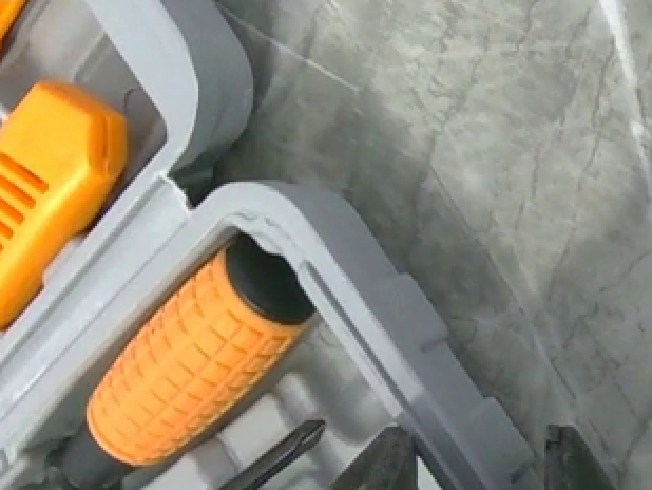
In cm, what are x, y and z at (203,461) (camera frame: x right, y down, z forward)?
(-2.3, 4.2, 18.3)

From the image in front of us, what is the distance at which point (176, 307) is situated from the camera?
169 millimetres

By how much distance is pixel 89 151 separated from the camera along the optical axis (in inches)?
6.85

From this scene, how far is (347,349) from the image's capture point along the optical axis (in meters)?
0.15

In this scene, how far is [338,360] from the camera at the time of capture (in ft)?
0.55

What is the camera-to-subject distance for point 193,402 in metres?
0.17

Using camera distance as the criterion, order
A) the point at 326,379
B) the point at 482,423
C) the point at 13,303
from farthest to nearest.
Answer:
the point at 13,303 → the point at 326,379 → the point at 482,423

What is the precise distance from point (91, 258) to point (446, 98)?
0.07 metres

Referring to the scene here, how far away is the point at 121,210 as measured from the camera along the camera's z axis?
172mm

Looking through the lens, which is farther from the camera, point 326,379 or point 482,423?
point 326,379

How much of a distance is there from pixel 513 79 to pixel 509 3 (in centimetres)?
1.2

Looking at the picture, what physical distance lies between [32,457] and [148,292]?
6.0 centimetres

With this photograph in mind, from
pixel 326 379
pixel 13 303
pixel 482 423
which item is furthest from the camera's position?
pixel 13 303

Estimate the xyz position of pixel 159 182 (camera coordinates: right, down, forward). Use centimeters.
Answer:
(-2.7, -1.0, 16.6)

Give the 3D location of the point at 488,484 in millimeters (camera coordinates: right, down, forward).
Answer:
(25, 38, 141)

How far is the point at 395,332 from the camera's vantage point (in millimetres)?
147

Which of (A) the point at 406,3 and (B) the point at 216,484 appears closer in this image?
(A) the point at 406,3

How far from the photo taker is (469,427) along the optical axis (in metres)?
0.14

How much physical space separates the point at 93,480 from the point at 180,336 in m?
0.05

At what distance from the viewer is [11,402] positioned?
0.20 meters

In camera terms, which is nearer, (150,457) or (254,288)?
(254,288)

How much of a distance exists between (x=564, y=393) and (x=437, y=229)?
0.04 meters
